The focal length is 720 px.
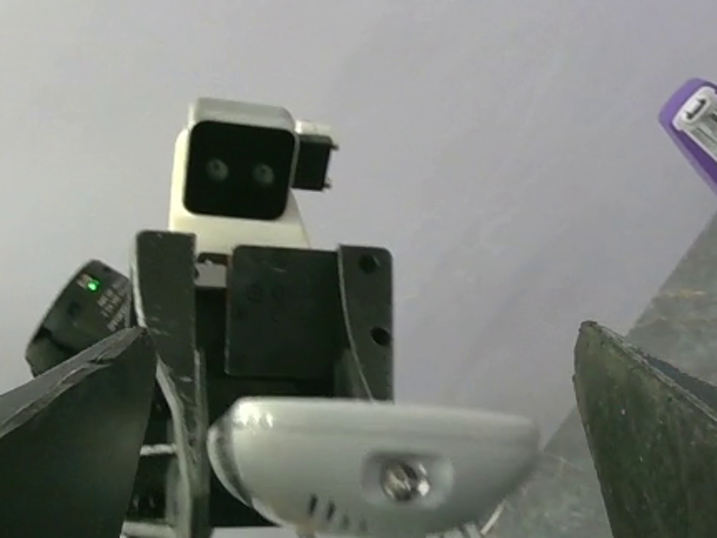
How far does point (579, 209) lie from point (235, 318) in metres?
0.59

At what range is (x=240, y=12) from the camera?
706 millimetres

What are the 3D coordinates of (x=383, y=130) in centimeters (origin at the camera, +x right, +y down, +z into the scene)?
(2.6, -14.2, 73.7)

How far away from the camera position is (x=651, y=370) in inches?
4.41

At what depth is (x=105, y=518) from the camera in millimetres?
122

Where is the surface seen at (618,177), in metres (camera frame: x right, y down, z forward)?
(0.281, -0.099, 0.770)

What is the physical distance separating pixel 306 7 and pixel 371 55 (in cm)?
8.0

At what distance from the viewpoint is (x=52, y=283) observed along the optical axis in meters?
0.72

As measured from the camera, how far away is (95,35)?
693 millimetres

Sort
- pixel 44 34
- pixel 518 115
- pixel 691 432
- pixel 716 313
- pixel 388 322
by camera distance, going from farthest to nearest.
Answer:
pixel 518 115, pixel 44 34, pixel 716 313, pixel 388 322, pixel 691 432

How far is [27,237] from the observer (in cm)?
71.2

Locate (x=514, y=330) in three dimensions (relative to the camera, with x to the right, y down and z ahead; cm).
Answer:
(17.0, 6.7, 78.1)

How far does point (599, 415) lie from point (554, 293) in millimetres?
670

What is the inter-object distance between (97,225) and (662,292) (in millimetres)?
579

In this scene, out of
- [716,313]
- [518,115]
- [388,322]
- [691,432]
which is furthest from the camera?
[518,115]

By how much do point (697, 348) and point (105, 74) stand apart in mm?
610

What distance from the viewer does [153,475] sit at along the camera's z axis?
0.23m

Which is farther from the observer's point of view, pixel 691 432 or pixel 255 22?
pixel 255 22

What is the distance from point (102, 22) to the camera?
691 mm

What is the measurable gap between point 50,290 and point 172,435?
0.55m

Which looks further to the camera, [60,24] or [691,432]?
[60,24]

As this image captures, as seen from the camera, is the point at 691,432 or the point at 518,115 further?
the point at 518,115

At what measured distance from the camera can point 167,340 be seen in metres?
0.23
